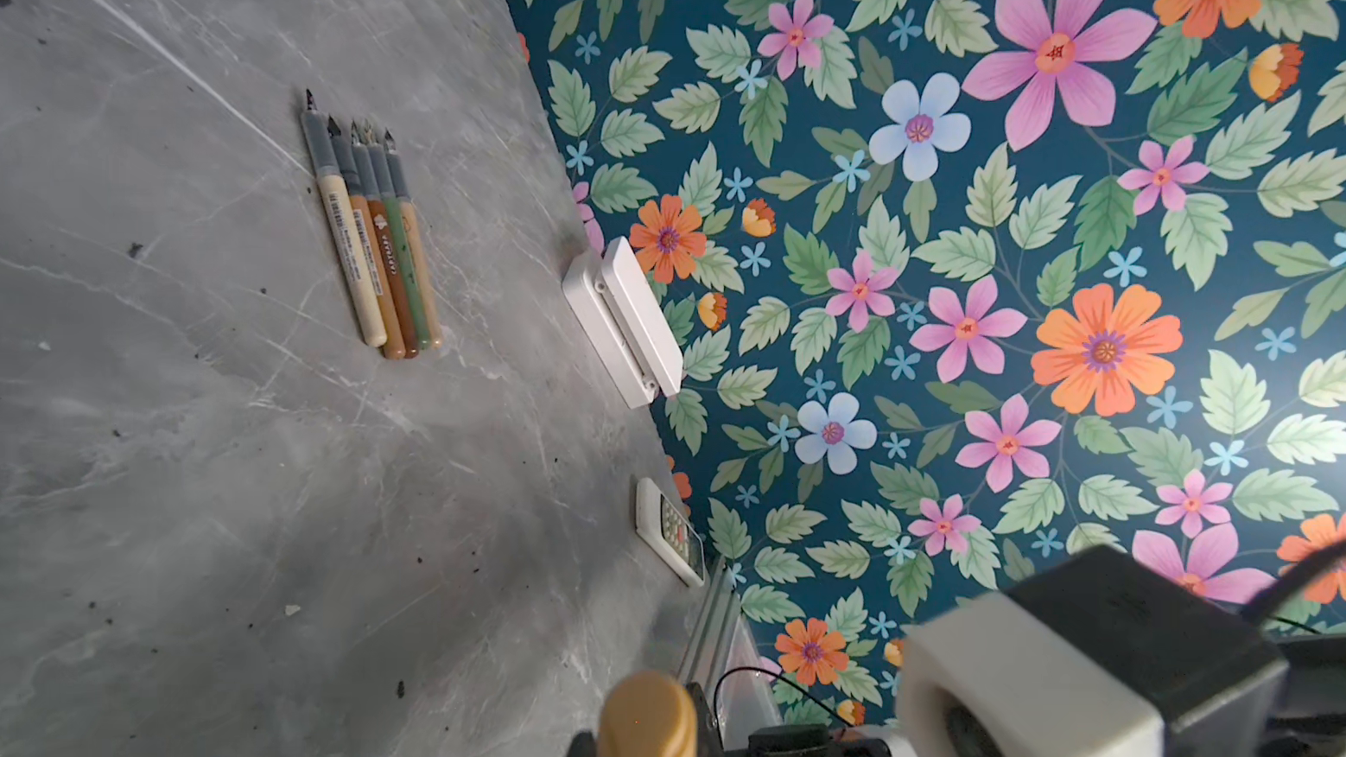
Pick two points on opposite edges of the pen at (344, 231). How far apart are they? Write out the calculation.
Actual size ≈ 12.5 cm
Endpoints: (305, 91), (376, 345)
Apparent size = √((376 - 305)² + (345 - 91)²) = 264 px
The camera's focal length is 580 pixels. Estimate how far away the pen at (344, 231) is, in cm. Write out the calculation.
Depth = focal length × actual size / apparent size = 580 × 12.5 / 264 = 27.5 cm
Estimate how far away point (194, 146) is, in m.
0.235
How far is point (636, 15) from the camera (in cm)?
60.8
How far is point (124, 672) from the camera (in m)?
0.171
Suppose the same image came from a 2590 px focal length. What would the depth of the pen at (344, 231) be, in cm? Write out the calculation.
Depth = focal length × actual size / apparent size = 2590 × 12.5 / 264 = 122.6 cm
